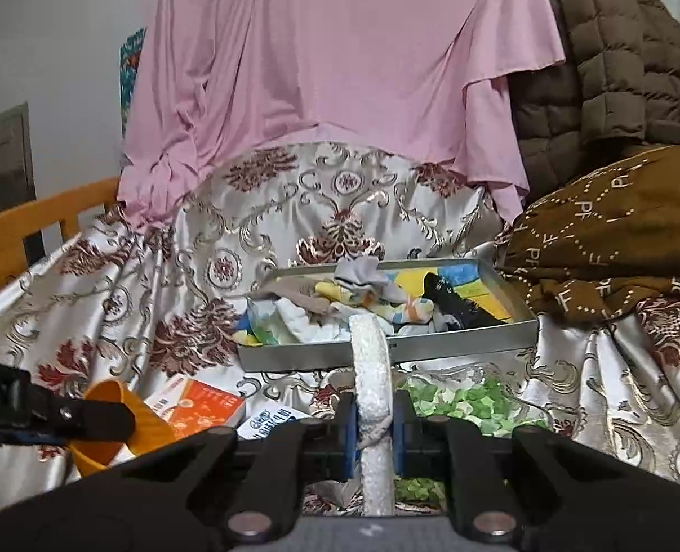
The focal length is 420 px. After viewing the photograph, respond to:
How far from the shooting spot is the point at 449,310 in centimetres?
48.2

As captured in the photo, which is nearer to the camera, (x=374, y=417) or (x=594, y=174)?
(x=374, y=417)

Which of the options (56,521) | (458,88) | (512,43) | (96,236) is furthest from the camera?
(458,88)

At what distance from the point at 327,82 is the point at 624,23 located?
77.4cm

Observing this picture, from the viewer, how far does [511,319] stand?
1.717 ft

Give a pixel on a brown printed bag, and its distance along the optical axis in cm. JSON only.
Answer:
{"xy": [627, 237], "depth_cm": 43.2}

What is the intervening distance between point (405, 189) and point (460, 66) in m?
0.521

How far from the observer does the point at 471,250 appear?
2.318 ft

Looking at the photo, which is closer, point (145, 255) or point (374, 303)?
point (374, 303)

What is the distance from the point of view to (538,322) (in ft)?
1.471

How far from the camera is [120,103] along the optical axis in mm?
1207

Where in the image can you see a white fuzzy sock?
[371,378]

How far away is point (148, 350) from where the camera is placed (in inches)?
17.34

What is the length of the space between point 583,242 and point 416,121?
0.724 meters

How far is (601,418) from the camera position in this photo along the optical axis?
0.278 meters

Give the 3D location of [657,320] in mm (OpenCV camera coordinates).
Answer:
(336, 43, 349)

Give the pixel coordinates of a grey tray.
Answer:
(396, 350)

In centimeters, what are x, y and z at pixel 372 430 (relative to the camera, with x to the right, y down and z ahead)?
(0.9, 4.5, 11.6)

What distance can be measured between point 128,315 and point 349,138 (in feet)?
2.051

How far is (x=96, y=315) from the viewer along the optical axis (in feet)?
1.430
